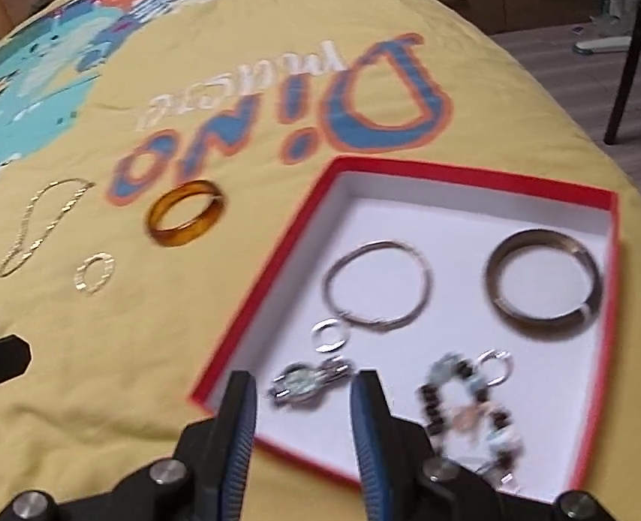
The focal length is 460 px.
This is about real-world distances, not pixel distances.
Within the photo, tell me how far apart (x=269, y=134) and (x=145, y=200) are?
5.44 inches

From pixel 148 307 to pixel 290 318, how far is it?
0.119m

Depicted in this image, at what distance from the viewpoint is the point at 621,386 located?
0.210m

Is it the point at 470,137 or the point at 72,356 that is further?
the point at 470,137

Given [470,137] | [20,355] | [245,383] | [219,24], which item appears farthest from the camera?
[219,24]

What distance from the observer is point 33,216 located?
0.478 meters

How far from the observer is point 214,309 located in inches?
12.58

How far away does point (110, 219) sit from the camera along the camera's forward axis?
42.4 cm

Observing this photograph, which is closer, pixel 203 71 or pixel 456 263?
pixel 456 263

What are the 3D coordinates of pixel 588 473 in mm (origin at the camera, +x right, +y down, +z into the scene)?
(137, 107, 186)

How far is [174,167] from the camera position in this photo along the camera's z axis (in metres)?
0.452

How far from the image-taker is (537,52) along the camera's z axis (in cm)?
136.2

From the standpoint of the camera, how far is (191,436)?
0.295 feet

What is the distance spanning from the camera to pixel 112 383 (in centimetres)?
29.8

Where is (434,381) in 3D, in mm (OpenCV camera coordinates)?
(63, 66, 242)

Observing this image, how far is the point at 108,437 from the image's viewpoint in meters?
0.274

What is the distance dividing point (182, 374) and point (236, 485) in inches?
8.89

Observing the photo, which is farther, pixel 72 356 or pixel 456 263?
pixel 72 356

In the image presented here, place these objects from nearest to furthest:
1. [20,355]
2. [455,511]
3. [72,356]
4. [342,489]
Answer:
[455,511] < [20,355] < [342,489] < [72,356]

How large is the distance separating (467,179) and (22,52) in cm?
159.2

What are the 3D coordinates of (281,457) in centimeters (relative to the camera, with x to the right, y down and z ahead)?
(-2.0, 10.6, 23.1)

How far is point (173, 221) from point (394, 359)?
23.9 cm

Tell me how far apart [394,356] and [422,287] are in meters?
0.051
